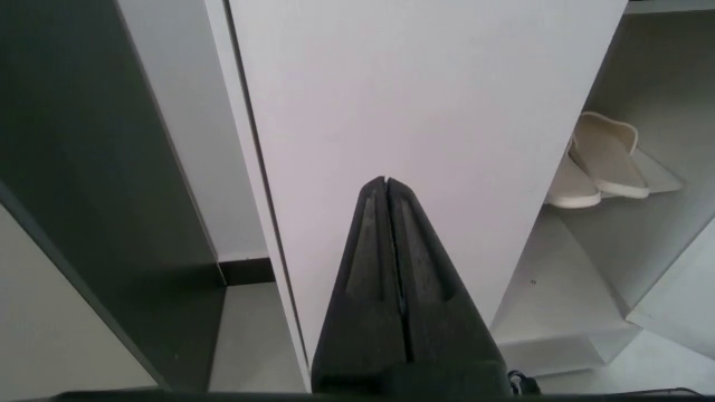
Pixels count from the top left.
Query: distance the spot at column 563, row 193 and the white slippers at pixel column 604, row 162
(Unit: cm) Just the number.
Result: 9.6
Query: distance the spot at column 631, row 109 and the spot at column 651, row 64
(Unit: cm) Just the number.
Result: 6.1
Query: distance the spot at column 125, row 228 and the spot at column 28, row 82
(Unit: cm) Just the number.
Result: 17.3
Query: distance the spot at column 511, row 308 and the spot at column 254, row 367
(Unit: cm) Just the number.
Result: 44.4
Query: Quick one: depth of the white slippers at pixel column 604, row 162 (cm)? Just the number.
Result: 44.7
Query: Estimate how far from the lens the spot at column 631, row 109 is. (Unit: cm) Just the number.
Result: 50.1
